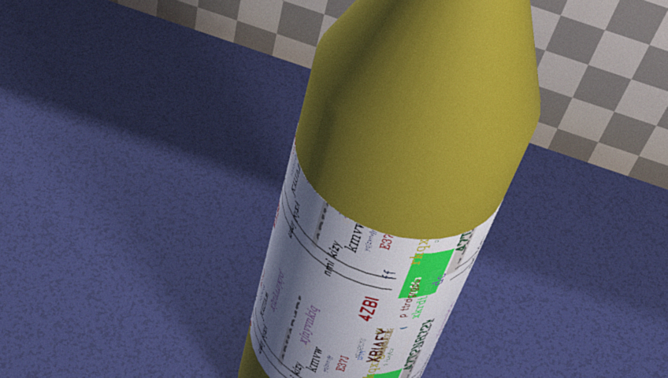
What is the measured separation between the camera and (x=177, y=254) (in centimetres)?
52.5

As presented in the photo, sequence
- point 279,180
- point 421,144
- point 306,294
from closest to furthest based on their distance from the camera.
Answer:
point 421,144, point 306,294, point 279,180

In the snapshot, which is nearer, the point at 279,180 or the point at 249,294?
the point at 249,294

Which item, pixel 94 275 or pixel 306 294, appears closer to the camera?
pixel 306 294

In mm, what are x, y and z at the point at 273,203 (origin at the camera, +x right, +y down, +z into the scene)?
(-31, 7, 559)

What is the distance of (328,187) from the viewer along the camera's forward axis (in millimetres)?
357

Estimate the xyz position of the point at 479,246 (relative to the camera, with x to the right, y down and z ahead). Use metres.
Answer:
(0.051, 0.020, 0.387)

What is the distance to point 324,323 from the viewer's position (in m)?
0.40

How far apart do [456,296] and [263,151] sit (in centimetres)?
20.2

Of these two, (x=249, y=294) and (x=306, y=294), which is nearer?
(x=306, y=294)

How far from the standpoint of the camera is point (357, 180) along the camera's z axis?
1.136 feet

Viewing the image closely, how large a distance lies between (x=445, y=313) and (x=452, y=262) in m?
0.04

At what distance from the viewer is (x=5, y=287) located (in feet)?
1.62

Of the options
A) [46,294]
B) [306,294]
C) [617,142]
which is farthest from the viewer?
[617,142]

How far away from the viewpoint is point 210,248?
53.2 cm

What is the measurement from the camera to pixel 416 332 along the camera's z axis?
0.40 meters

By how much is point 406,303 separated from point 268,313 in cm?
6.5

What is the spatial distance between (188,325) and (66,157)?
0.12m

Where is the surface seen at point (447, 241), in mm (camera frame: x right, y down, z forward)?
(37, 17, 363)

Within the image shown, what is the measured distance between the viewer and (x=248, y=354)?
0.46 m

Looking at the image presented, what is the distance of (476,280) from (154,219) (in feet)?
0.54

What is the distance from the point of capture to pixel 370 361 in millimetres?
410

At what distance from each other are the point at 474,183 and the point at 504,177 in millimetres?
15
